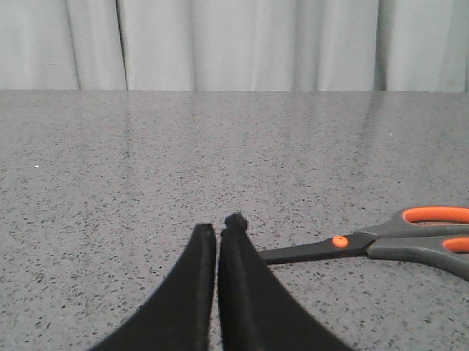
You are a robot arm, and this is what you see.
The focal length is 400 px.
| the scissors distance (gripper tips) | 9 in. |
